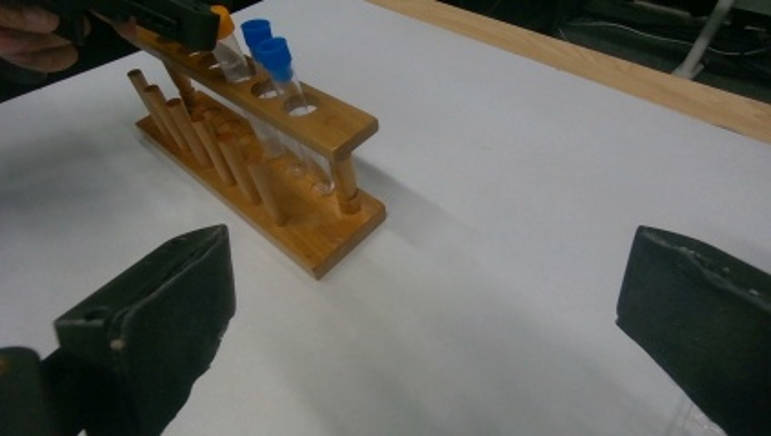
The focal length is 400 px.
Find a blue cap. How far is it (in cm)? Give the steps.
Pixel: (273, 55)
Endpoints: (271, 38), (276, 80)
Size in the image = sqrt((276 - 271)**2 + (80 - 38)**2) = 42 px
Actual size ~ 2.1 cm
Distance from the camera = focal length * actual size / size in the image = 400 * 2.1 / 42 = 20.0 cm
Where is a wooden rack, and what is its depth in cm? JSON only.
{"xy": [313, 222], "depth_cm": 26.4}
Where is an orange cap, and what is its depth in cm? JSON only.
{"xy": [226, 22], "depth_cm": 22.6}
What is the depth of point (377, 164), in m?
0.320
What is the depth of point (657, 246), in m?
0.075
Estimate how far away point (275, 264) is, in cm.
26.2
